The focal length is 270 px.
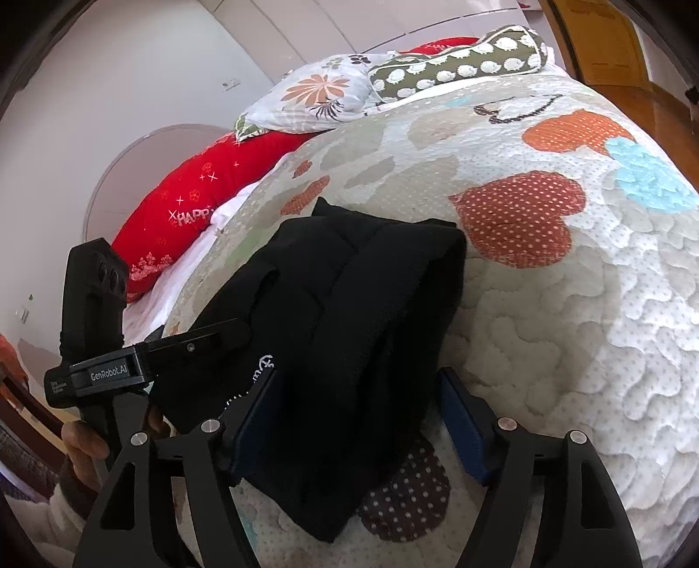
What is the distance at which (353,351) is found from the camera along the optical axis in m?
0.106

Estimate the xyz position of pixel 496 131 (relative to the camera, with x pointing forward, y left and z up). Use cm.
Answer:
(20.0, -13.8, 16.8)

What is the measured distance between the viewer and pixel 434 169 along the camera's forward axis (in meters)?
0.211

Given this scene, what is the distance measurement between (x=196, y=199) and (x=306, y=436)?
2.722ft

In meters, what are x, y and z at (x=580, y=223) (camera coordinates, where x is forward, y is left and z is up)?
(0.111, -0.130, 0.045)

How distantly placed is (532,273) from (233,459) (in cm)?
14.9

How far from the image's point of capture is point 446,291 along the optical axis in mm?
118

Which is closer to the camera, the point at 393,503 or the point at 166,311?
the point at 393,503

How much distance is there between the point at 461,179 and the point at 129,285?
42.82 inches

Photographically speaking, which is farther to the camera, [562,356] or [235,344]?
[235,344]

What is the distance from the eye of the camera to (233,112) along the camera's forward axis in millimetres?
1575

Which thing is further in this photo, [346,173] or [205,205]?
[205,205]

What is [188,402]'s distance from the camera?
0.467 feet

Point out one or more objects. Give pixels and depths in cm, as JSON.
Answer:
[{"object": "pants", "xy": [350, 328], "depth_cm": 11.2}]

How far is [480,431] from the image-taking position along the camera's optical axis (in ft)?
0.227

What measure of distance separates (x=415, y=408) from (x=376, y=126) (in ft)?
1.465

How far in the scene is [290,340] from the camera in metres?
0.134

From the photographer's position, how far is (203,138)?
144.1 centimetres
